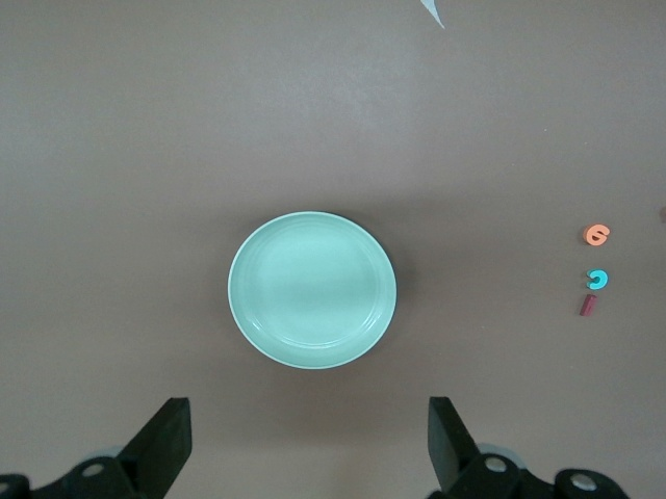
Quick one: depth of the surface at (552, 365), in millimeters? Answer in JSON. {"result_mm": 521}
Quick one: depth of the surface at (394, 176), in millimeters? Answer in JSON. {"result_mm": 461}
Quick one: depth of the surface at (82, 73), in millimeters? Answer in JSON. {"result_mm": 436}
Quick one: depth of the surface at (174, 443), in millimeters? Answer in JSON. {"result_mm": 135}
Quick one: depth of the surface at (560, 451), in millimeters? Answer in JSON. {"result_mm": 555}
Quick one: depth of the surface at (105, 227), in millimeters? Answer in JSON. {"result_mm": 480}
